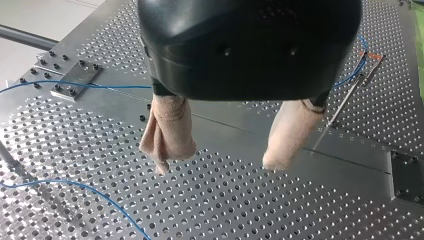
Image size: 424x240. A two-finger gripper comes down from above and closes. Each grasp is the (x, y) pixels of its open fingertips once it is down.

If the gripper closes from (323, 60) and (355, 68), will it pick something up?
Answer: No

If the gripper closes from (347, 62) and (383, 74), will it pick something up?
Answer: Yes

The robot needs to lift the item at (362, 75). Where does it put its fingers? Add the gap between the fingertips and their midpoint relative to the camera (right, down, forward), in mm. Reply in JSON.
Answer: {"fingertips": [[343, 60], [386, 82]], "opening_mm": 74, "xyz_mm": [236, -93, 485]}

